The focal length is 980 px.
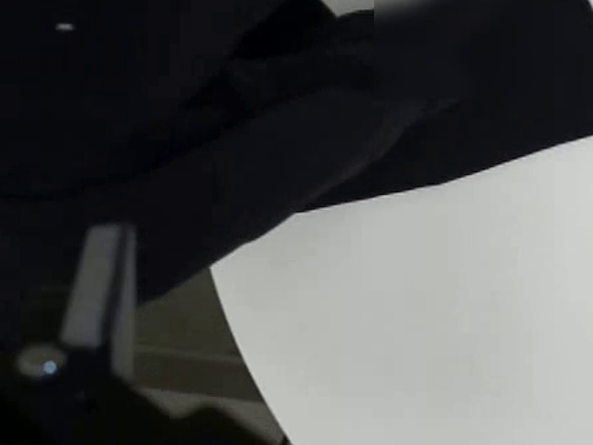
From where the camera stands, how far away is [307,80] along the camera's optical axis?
0.384 metres

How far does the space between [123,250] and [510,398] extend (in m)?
0.573

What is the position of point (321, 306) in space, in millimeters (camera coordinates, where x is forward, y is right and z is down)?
(687, 16, 57)

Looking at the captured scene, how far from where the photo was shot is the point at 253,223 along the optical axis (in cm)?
33.7

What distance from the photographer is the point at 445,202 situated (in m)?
0.628

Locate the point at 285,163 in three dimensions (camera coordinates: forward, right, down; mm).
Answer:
(352, -4, -21)

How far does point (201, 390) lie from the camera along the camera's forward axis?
1542 mm

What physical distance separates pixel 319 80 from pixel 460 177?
9.71 inches

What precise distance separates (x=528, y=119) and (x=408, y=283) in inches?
5.87

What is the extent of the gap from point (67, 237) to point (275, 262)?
393 mm

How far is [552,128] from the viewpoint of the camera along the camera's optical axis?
1.874ft

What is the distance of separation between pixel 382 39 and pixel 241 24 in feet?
0.403

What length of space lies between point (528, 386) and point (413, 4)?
10.60 inches

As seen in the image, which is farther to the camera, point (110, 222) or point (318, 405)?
point (318, 405)

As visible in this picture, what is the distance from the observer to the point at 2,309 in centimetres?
29.7

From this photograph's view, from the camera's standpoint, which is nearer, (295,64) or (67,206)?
(67,206)

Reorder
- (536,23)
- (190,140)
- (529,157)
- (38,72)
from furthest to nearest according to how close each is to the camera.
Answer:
1. (529,157)
2. (536,23)
3. (190,140)
4. (38,72)

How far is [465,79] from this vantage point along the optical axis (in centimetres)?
49.2

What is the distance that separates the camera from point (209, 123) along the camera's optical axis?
1.103 ft

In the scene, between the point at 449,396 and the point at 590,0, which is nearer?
the point at 590,0

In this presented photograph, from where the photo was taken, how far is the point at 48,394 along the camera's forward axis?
10.7 cm

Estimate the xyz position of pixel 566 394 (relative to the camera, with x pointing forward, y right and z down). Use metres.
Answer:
(0.668, 0.175, 0.111)

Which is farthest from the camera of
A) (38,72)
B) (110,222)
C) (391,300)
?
(391,300)
